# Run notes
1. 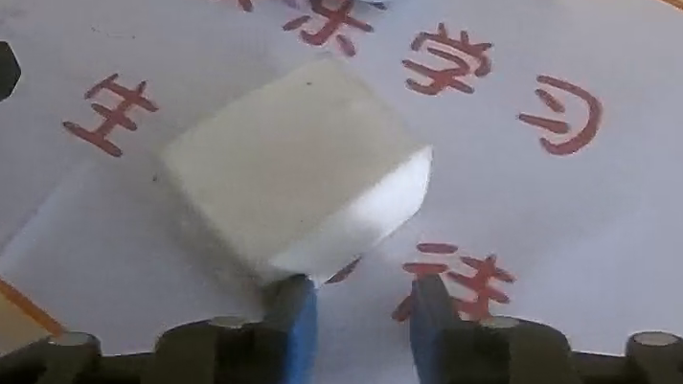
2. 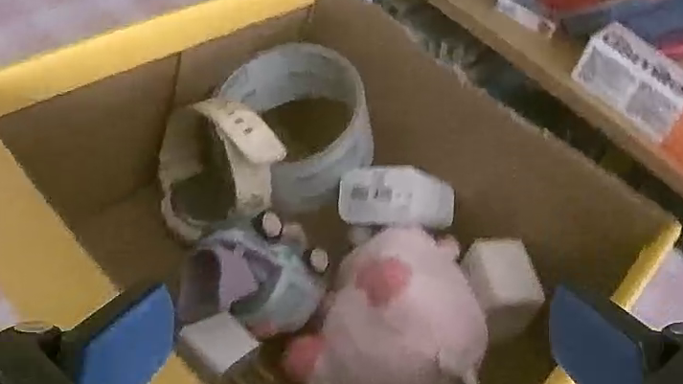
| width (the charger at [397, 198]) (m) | 0.029 |
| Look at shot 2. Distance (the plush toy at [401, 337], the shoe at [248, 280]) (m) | 0.070 |
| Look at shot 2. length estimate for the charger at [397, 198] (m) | 0.061 |
